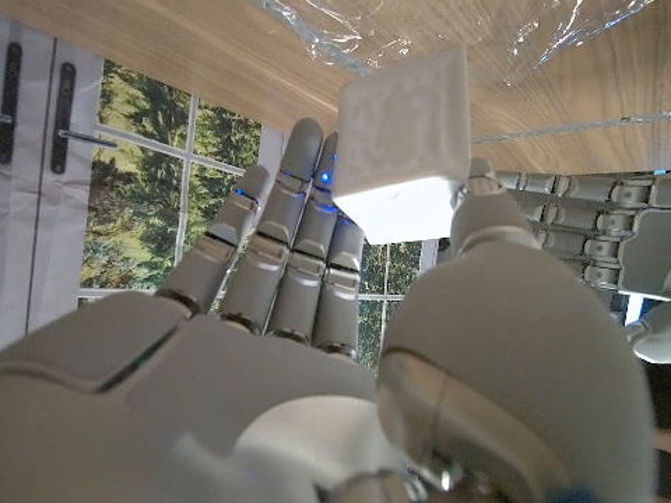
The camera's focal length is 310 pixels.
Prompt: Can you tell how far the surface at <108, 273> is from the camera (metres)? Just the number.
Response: 0.419

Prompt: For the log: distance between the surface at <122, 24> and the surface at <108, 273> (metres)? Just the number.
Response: 0.275

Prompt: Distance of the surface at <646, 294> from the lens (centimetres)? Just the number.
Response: 23.8

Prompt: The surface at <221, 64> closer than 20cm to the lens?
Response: no

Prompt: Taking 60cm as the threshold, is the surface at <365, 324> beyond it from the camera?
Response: yes

